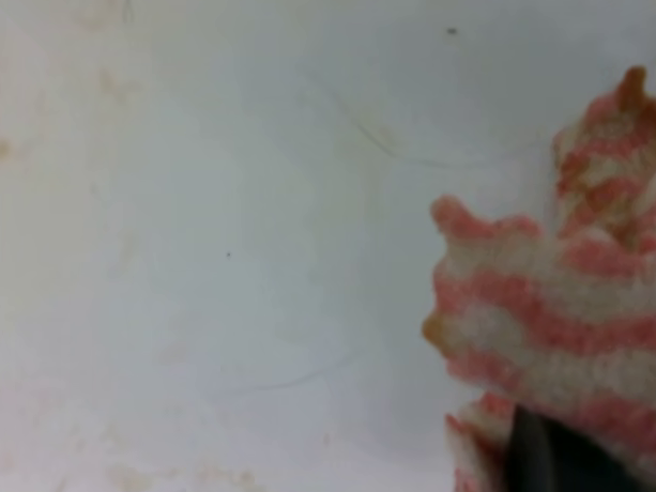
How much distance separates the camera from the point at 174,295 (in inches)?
7.44

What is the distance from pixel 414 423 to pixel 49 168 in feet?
0.423

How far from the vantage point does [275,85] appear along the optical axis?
7.37 inches

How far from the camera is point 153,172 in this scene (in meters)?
0.189

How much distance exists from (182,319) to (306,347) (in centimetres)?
3.7

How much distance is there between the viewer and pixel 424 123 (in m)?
0.186

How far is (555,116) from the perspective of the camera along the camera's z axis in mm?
184

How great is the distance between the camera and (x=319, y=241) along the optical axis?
7.38 inches

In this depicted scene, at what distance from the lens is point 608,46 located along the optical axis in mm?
184

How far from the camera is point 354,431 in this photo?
0.614 ft

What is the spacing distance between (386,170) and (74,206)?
0.300ft

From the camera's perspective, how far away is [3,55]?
0.623 ft

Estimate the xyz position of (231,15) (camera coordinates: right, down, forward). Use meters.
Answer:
(-0.027, -0.065, 0.187)

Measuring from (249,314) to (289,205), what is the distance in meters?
0.034

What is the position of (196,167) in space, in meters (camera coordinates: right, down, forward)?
(-0.038, -0.023, 0.188)

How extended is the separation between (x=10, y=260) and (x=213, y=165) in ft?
0.218

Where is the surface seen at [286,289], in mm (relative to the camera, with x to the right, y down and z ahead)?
(-12, 13, 188)

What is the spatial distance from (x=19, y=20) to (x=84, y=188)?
2.04 inches
